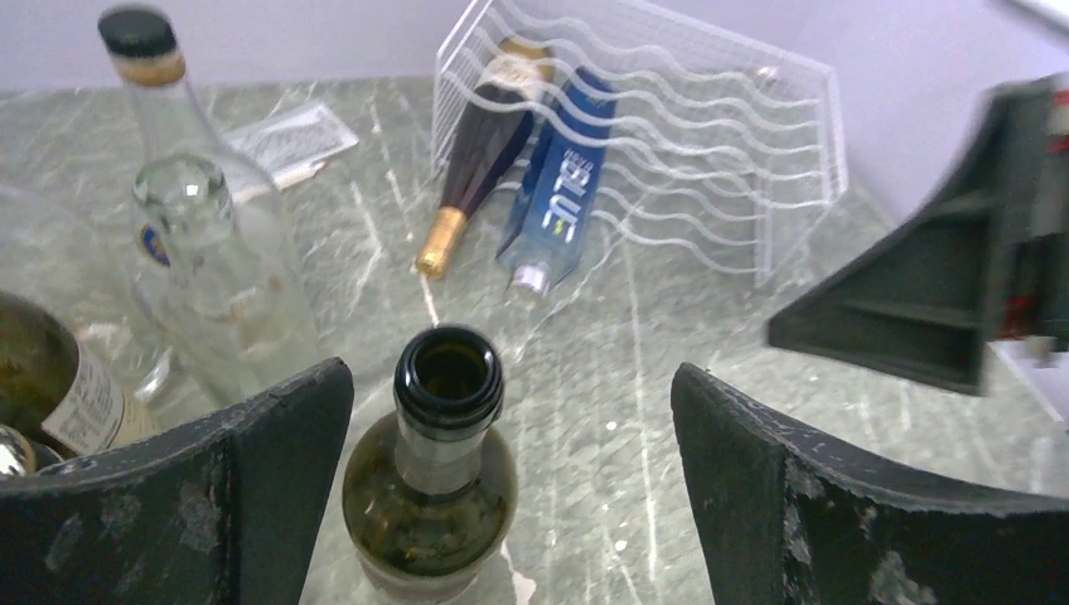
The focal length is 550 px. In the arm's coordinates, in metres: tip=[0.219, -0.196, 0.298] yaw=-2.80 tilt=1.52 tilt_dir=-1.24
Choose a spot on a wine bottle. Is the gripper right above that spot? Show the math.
Wine bottle: at (429, 488)
Going straight down, the gripper lands at: (477, 454)
Gap right in the image ≈ -0.017 m
Gap up in the image ≈ -0.017 m
Image right, in the arm's axes = (cos(yaw), sin(yaw)) = (cos(-2.80), sin(-2.80)) = (-0.942, -0.335)
Image up, in the arm's axes = (-sin(yaw), cos(yaw)) = (0.335, -0.942)
Move = gap right × image right + gap up × image up = -0.017 × (-0.942, -0.335) + (-0.017) × (0.335, -0.942) = (0.010, 0.022) m
Goal = tip + move = (0.219, -0.196) + (0.010, 0.022) = (0.229, -0.174) m
Length of the move = √(0.010² + 0.022²) = 0.024 m
Lined up (within 0.02 m)? 0.024 ≥ 0.02, so no
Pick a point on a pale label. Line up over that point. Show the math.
Pale label: at (98, 421)
Going straight down, the gripper lands at: (477, 454)
Gap right in the image ≈ -0.166 m
Gap up in the image ≈ 0.027 m
Image right, in the arm's axes = (cos(yaw), sin(yaw)) = (cos(-2.80), sin(-2.80)) = (-0.942, -0.335)
Image up, in the arm's axes = (-sin(yaw), cos(yaw)) = (0.335, -0.942)
Move = gap right × image right + gap up × image up = -0.166 × (-0.942, -0.335) + 0.027 × (0.335, -0.942) = (0.165, 0.030) m
Goal = tip + move = (0.219, -0.196) + (0.165, 0.030) = (0.384, -0.166) m
Length of the move = √(0.165² + 0.030²) = 0.168 m
Already lined up (within 0.02 m)? 0.168 ≥ 0.02, so no
